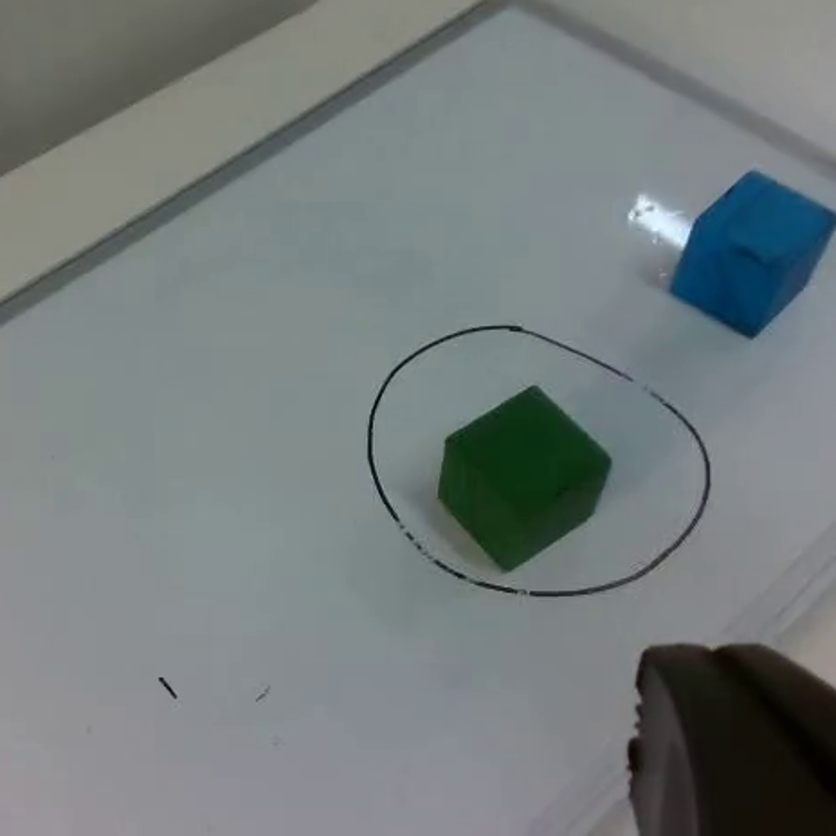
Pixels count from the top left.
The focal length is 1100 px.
> Please work out how wide the green cube at x=525, y=472 is.
Close to 6.9 centimetres.
> How far is the green cube at x=525, y=472 located from the blue cube at x=752, y=253?
17.0 centimetres or so.
> How far away from the viewer does the green cube at x=525, y=472 sit?
It's about 45.6 centimetres away.
